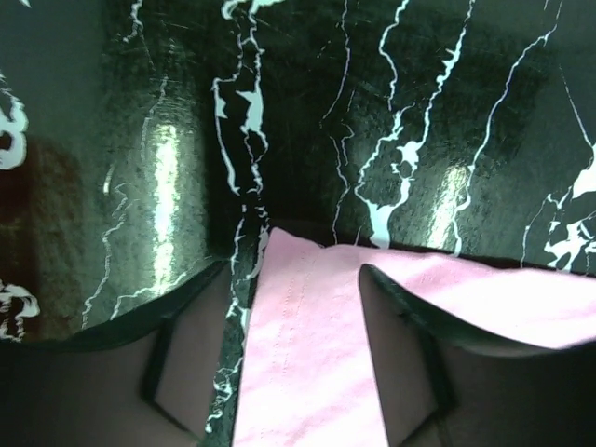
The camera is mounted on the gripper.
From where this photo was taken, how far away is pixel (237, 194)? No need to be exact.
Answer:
About 149 millimeters.
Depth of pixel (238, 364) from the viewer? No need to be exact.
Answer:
About 182 millimeters.
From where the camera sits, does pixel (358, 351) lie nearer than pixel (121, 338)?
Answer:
No.
